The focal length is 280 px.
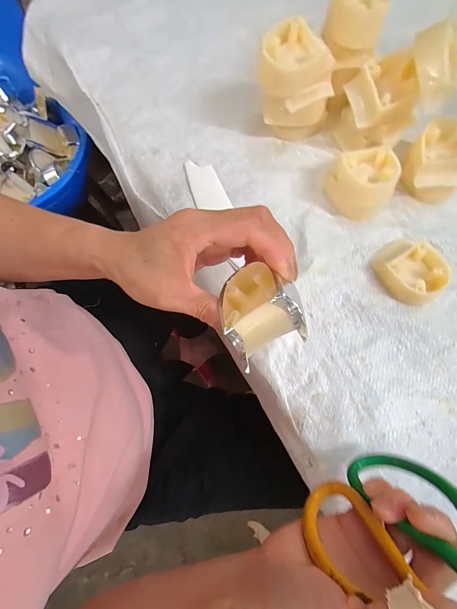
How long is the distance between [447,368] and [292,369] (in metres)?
0.14

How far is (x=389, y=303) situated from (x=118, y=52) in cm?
40.5

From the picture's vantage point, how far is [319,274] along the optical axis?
273 millimetres

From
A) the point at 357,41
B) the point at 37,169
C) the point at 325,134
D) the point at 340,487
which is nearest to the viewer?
the point at 340,487

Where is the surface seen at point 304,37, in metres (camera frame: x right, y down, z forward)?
(0.064, -0.223, 0.255)

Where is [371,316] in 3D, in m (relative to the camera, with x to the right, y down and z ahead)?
(0.135, 0.013, 0.268)

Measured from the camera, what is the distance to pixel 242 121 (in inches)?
12.50

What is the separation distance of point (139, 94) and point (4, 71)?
1.915ft

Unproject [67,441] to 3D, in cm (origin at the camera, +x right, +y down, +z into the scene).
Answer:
(-11.8, 10.3, 20.4)

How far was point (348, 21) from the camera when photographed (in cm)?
26.2

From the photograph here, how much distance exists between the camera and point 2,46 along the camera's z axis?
2.052 feet

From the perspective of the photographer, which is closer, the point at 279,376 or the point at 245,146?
the point at 279,376

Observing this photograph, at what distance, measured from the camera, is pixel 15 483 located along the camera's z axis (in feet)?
0.51

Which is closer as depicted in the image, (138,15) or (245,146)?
(245,146)

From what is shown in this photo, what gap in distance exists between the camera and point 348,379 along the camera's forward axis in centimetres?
25.4

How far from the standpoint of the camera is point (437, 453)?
0.24 meters

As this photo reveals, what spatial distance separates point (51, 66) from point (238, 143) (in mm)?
246

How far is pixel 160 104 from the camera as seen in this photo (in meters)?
0.33

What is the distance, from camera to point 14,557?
144 millimetres

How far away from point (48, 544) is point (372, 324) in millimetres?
294

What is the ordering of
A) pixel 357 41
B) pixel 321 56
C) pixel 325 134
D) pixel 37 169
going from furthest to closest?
1. pixel 37 169
2. pixel 325 134
3. pixel 357 41
4. pixel 321 56

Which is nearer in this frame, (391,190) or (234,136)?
(391,190)

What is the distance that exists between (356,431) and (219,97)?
376 millimetres
